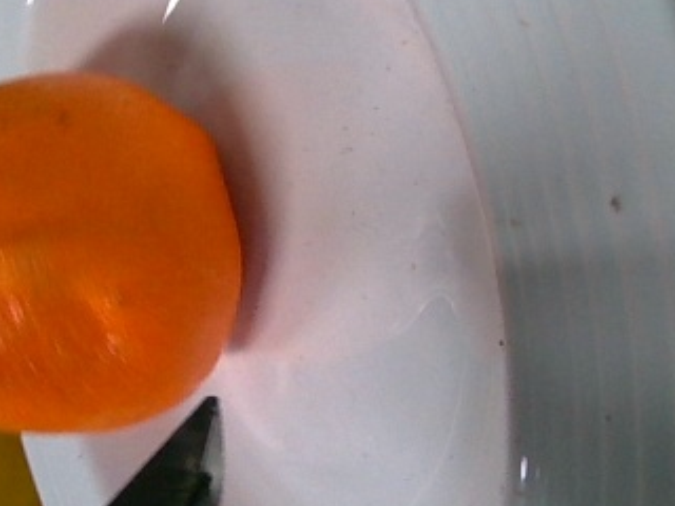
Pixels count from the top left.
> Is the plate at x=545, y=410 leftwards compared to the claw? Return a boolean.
False
